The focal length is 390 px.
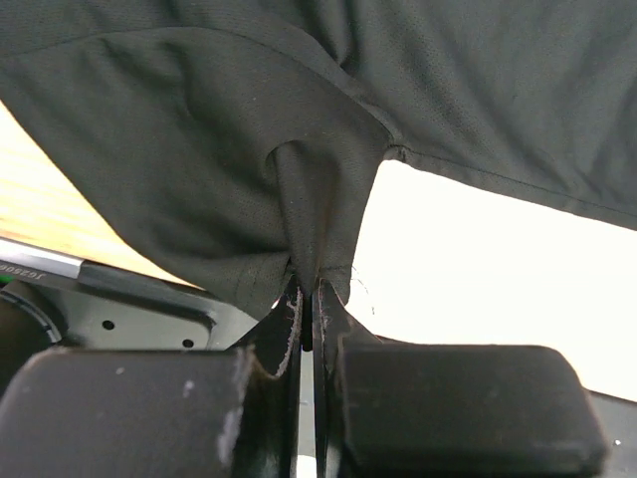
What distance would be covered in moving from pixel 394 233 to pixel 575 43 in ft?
0.372

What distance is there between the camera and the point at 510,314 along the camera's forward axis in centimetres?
23.1

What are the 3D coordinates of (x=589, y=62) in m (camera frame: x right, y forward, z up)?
(0.119, 0.170, 0.079)

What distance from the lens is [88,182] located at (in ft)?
0.559

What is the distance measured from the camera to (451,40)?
0.160 meters

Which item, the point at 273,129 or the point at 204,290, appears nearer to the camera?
the point at 273,129

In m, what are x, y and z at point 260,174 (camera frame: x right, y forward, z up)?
(-0.026, 0.175, 0.030)

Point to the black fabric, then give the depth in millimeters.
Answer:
(199, 169), 174 millimeters

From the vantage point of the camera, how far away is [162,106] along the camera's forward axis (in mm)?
161

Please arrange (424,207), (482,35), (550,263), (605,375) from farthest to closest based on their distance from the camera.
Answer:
(605,375), (550,263), (424,207), (482,35)

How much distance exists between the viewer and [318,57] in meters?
0.158

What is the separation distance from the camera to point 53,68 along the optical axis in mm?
150

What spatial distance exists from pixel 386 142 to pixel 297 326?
0.109 meters

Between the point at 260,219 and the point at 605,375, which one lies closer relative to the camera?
the point at 260,219

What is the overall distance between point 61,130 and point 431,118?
0.516 ft

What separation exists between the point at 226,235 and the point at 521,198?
0.148 metres

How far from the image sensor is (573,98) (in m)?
0.176

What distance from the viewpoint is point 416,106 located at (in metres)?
0.170
